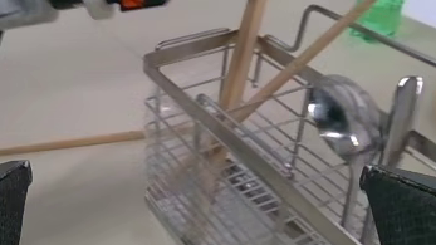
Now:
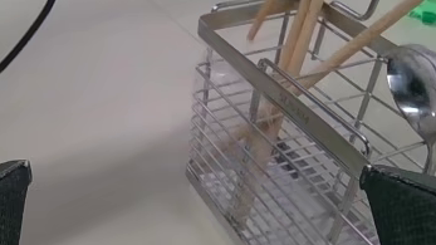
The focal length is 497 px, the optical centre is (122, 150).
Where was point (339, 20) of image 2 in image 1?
[273, 52]
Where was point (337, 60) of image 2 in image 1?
[269, 91]
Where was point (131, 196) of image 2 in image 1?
[92, 224]
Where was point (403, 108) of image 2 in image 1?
[326, 133]
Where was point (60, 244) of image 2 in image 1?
out of view
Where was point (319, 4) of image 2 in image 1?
[254, 38]
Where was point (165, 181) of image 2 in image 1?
[125, 207]
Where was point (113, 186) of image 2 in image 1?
[75, 215]
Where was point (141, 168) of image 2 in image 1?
[101, 196]
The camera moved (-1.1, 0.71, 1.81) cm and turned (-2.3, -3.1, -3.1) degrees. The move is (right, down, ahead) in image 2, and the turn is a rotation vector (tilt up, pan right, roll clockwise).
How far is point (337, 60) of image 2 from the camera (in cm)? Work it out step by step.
Same point in image 1: (269, 91)
Lens distortion: small
With the camera's turn undone = (269, 91) rotated by (2.3, 3.1, 3.1) degrees = (303, 78)
Disparity in x = 303 - 337 = -34 px
Pixels from centre = 303 - 122 = 181 px
Depth = (focal length * move right - pixels from centre * move ahead) / disparity = (497 * (-1.1) - 181 * 1.81) / (-34) = (-546.7 - 327.61) / (-34) = -874.31 / (-34) = 25.7 cm
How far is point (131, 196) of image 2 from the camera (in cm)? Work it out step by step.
Same point in image 1: (92, 224)
Lens distortion: small
With the camera's turn undone = (92, 224) rotated by (2.3, 3.1, 3.1) degrees = (116, 203)
Disparity in x = 116 - 131 = -15 px
Pixels from centre = 116 - 122 = -6 px
Depth = (focal length * move right - pixels from centre * move ahead) / disparity = (497 * (-1.1) - (-6) * 1.81) / (-15) = (-546.7 - (-10.86)) / (-15) = -535.84 / (-15) = 35.7 cm
